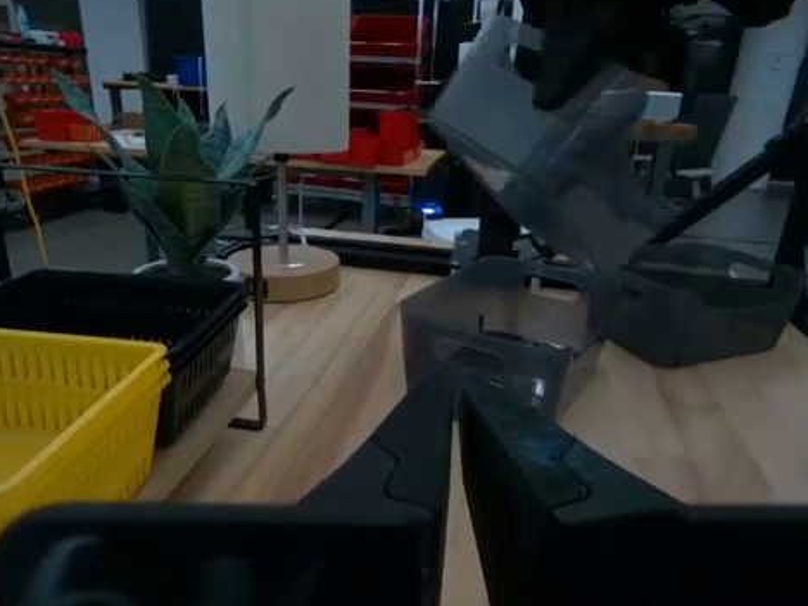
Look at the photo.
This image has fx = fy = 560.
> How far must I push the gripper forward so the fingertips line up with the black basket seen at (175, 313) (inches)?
10.4 inches.
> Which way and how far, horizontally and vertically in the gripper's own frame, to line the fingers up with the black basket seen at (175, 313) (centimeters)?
Left by 17.5 centimeters, down by 8.2 centimeters.
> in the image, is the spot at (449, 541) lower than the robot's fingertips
Yes.
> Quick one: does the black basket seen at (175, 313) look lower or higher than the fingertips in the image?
Higher.
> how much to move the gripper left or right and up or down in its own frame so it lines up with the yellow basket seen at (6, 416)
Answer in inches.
Left by 8.7 inches, down by 3.8 inches.
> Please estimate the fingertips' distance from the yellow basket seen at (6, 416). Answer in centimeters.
28.6 centimeters.
